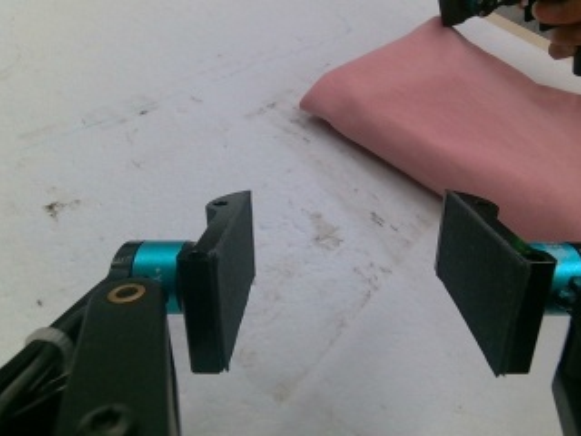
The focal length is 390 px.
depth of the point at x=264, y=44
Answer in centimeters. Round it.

It's roughly 30 cm from the lens.

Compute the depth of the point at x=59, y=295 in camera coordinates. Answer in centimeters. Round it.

14 cm or so.

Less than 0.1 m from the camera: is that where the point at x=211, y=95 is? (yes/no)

No.

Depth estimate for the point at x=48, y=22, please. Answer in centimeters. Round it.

26 cm from the camera.

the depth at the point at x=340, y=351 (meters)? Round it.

It's 0.14 m away.

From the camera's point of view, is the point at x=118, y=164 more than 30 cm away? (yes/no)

No.

